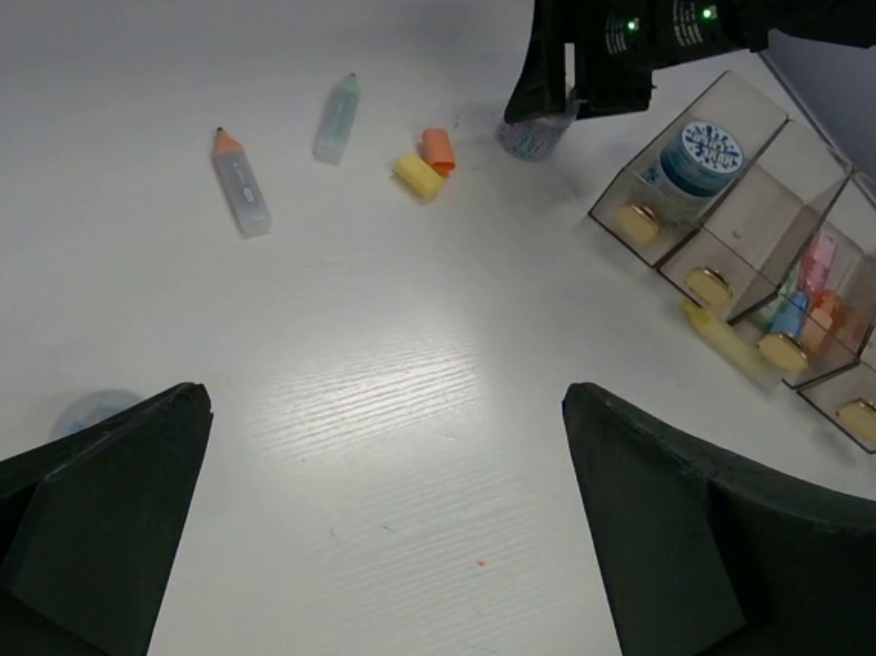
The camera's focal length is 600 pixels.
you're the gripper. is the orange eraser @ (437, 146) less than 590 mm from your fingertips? Yes.
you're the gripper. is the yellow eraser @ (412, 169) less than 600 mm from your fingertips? Yes.
